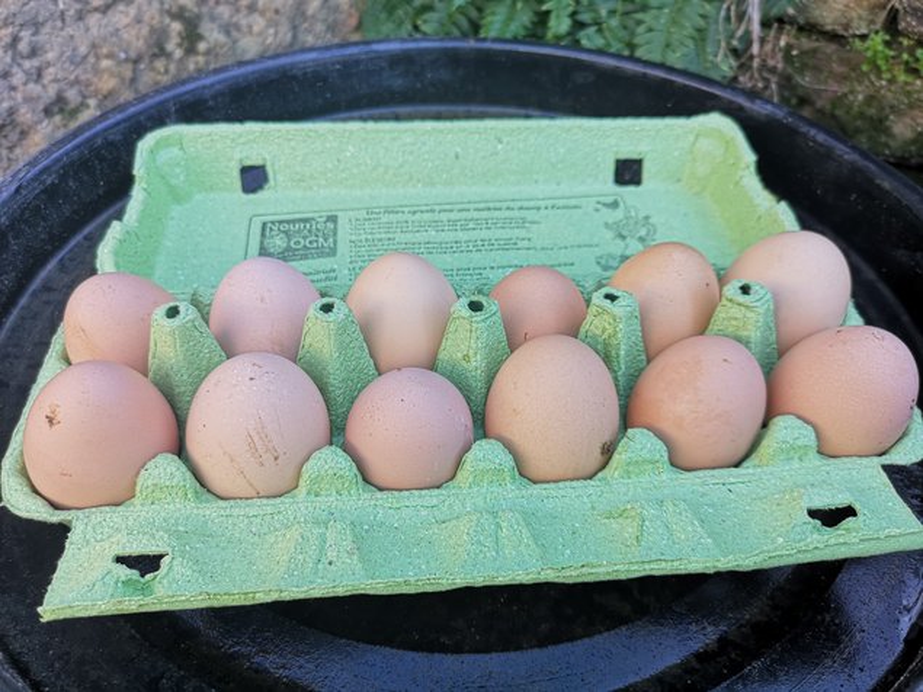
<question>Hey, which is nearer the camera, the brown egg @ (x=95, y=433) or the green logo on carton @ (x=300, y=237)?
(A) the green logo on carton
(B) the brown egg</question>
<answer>B</answer>
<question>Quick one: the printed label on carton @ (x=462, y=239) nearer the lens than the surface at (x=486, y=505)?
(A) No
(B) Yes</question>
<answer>A</answer>
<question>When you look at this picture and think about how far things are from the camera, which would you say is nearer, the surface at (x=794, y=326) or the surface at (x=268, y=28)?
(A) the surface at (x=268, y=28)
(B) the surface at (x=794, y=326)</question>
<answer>B</answer>
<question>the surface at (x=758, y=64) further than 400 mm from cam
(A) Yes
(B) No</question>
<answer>A</answer>
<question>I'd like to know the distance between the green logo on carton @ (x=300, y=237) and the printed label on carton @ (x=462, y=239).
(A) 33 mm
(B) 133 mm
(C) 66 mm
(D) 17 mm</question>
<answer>C</answer>
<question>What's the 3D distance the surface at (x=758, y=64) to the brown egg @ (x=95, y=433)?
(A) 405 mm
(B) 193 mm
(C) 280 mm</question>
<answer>A</answer>
